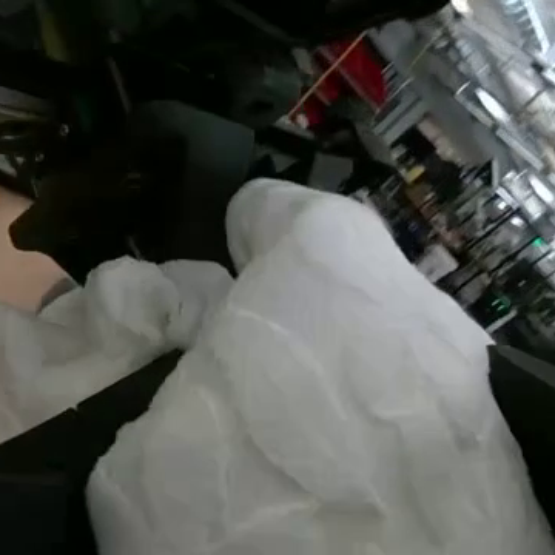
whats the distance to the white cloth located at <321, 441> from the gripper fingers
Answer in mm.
Roughly 40 mm.
